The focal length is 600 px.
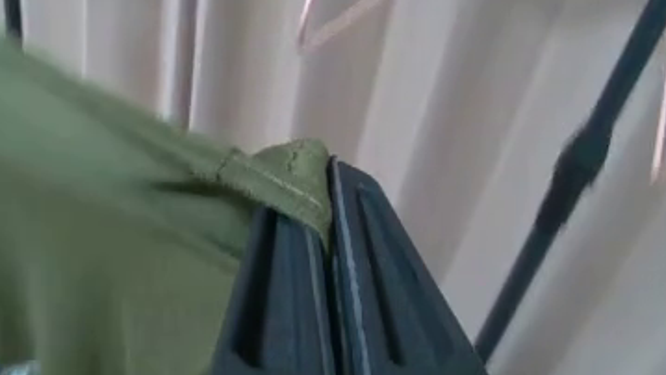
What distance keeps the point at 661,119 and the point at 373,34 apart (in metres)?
0.35

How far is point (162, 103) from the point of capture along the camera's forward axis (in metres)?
0.97

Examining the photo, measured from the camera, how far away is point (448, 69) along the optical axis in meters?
0.78

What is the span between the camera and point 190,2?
2.814 ft

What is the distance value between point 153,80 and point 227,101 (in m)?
0.14

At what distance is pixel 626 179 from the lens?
76.8 cm

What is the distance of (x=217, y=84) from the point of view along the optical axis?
0.91 meters

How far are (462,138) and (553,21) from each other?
0.596 ft

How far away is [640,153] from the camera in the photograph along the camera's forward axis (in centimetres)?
74.5

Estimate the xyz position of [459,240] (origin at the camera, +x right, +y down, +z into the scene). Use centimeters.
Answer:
(18.1, 7.8, 89.9)

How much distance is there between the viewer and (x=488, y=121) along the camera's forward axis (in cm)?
79.3

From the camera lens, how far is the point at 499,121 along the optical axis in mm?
786

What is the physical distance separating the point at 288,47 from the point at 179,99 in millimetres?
221

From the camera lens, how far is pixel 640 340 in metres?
0.78

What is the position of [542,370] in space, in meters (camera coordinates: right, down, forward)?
(0.280, 0.247, 0.833)

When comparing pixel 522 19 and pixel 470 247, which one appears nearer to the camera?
pixel 522 19

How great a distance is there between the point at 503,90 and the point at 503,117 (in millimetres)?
36

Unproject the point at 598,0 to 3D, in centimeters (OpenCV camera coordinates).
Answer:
(28.3, -20.0, 68.2)

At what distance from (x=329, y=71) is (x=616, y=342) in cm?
50.5
